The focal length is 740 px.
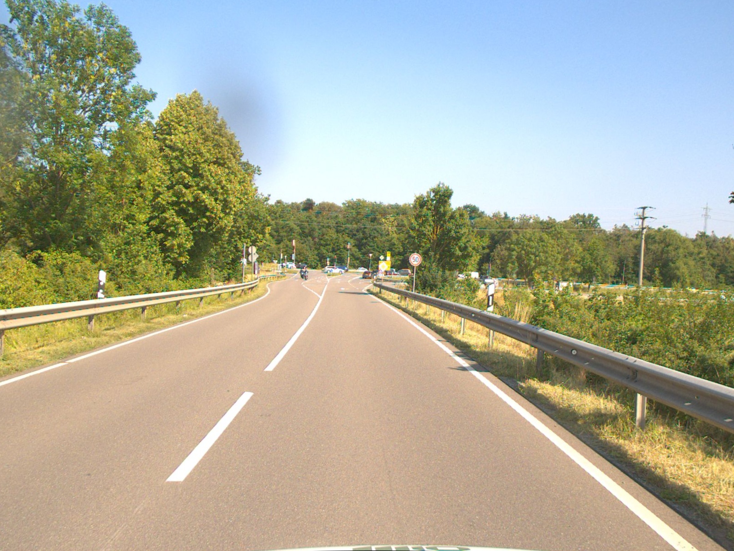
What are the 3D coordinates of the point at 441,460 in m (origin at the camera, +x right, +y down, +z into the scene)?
(0.61, 1.44, 6.08)

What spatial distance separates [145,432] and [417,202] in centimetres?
4327

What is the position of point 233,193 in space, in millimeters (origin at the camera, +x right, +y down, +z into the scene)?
(-6582, -3847, 36541)

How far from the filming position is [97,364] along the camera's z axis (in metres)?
11.7

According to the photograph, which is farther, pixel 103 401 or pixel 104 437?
pixel 103 401

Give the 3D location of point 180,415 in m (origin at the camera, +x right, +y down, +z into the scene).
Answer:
(-1.94, 1.39, 7.74)

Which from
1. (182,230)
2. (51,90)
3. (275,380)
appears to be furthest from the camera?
(182,230)

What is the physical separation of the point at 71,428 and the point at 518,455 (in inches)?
166

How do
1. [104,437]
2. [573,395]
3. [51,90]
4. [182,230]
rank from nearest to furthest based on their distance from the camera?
[104,437]
[573,395]
[51,90]
[182,230]

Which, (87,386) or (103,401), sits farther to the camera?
(87,386)

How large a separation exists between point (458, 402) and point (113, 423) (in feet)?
12.6

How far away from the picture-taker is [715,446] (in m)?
7.74

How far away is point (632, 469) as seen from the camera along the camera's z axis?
234 inches

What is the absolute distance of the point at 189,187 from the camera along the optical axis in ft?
121

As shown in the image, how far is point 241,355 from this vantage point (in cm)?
1344

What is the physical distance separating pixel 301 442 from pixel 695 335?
15.9 m

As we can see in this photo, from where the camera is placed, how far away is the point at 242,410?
8224 millimetres

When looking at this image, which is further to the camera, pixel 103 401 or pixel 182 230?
pixel 182 230

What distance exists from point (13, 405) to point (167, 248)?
27423mm

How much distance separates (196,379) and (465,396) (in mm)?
3762

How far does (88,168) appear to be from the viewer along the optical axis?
2158cm

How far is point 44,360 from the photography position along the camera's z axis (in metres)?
11.9

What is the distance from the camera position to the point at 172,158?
35.6 m
